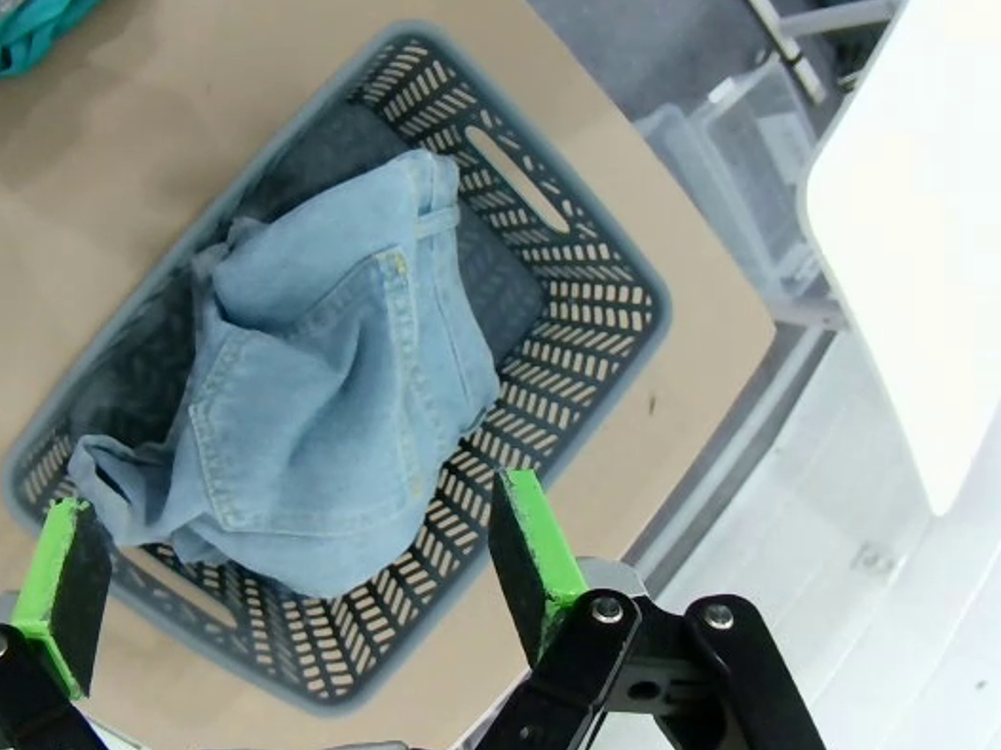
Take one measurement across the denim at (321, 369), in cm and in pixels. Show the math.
Actual span ≈ 26.1 cm
Edges: (201, 561), (452, 163)
Span in the image = √((452 − 201)² + (561 − 163)²) = 471 px
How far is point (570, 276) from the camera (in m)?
0.426
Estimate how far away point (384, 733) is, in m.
0.475
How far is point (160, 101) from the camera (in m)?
0.380
